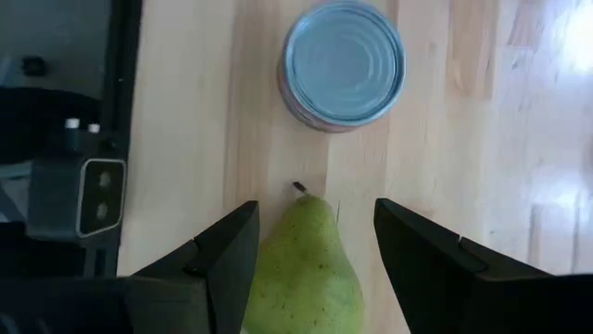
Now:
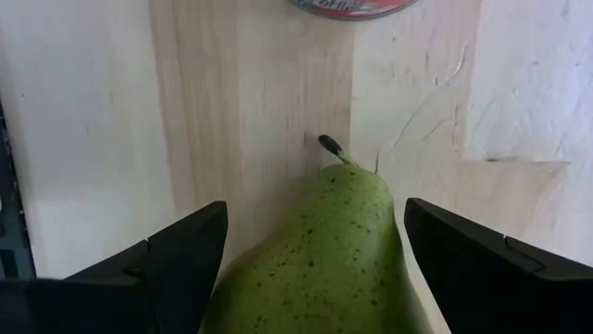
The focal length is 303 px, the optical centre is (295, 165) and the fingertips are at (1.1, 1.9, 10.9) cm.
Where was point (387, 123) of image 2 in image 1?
[345, 185]
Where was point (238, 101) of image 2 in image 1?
[267, 168]
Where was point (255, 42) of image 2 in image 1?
[280, 139]
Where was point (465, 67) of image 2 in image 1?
[382, 161]
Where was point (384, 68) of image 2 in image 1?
[343, 158]
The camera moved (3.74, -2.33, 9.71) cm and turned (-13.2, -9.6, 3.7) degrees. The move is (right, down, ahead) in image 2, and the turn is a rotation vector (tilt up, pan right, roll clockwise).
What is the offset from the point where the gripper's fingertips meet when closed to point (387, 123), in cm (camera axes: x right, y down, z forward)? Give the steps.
Match in image 1: (345, 185)
Lens distortion: small, but the shift is too small to rely on once the turn is undone
Estimated depth ≈ 11.9 cm
Right of the camera = (x − centre x) × depth / focal length = (387 − 295) × 11.9 / 303 = 3.6 cm
Down from the camera = (y − centre y) × depth / focal length = (123 − 165) × 11.9 / 303 = -1.6 cm
From the fingertips = (right, down, depth) − fingertips = (3.6, -1.6, 11.9) − (1.1, 1.9, 10.9) = (2.5, -3.5, 1.0) cm
Would closing now pinch that exact spot? no
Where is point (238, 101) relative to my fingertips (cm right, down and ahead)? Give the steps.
Match in image 1: (267, 168)
Lens distortion: small
Without the rotation = (267, 168) rotated by (13.2, 9.6, -3.7) degrees = (316, 97)
Shift in x = 316 − 238 = 78 px
Pixels from centre = 316 − 295 = 21 px
Depth = (focal length × move right − pixels from centre × move ahead) / shift = (303 × 3.74 − 21 × 9.71) / 78 = (1133.22 − 203.91) / 78 = 929.31 / 78 = 11.9 cm
Right of the camera = (x − centre x) × depth / focal length = (238 − 295) × 11.9 / 303 = -2.2 cm
Down from the camera = (y − centre y) × depth / focal length = (101 − 165) × 11.9 / 303 = -2.5 cm
From the fingertips = (right, down, depth) − fingertips = (-2.2, -2.5, 11.9) − (1.1, 1.9, 10.9) = (-3.3, -4.4, 1.0) cm
Would closing now pinch that exact spot? no
